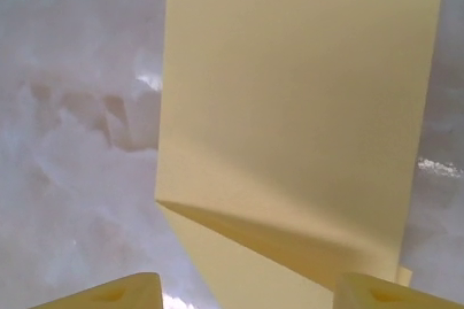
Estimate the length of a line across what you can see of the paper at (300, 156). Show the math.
Real span ≈ 9.4 cm
Endpoints: (160, 149), (413, 163)
Span in the image = √((413 - 160)² + (163 - 149)²) = 253 px
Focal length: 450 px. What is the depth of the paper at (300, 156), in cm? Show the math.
Distance from the camera = focal length · real span / span in the image = 450 · 9.4 / 253 = 16.7 cm
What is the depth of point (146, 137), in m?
0.180
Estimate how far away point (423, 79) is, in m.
0.154
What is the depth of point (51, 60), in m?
0.191
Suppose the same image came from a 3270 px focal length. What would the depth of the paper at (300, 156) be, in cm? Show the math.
Distance from the camera = focal length · real span / span in the image = 3270 · 9.4 / 253 = 121.5 cm
